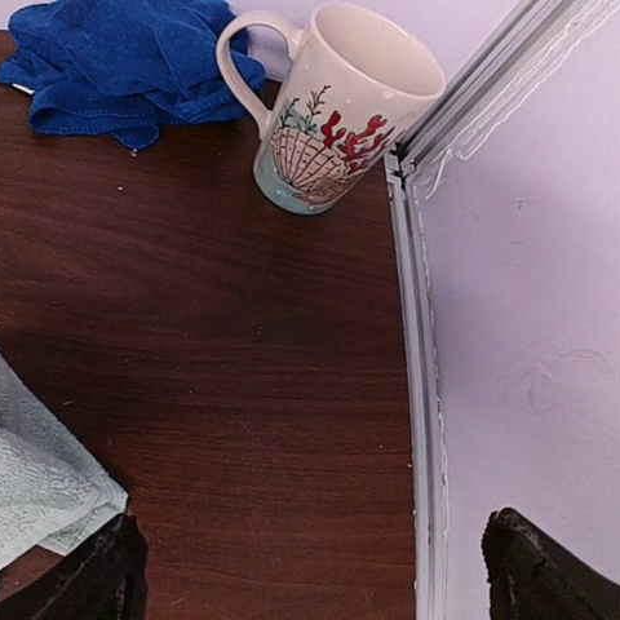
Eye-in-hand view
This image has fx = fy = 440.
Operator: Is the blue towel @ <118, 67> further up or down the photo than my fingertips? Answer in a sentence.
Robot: In the photo, the blue towel @ <118, 67> appears further up.
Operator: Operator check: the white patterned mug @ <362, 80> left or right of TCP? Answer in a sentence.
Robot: Relative to my fingers, the white patterned mug @ <362, 80> is on my right.
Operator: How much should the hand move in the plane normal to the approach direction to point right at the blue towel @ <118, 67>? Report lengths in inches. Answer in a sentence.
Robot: The alignment correction needed for the blue towel @ <118, 67> in the gripper frame is 5in to the left and 5in up.
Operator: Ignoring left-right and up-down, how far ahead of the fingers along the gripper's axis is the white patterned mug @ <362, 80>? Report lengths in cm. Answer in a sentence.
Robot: Measured along the approach axis, the fingertips are short of the white patterned mug @ <362, 80> by 18cm.
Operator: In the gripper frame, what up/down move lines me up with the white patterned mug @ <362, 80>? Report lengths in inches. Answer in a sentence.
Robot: In the gripper's frame, the vertical correction needed to align with the white patterned mug @ <362, 80> is 4in up.
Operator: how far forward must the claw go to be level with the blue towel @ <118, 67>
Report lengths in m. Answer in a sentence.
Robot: The forward distance from the fingertips along the tool axis to the blue towel @ <118, 67> is 0.24m.
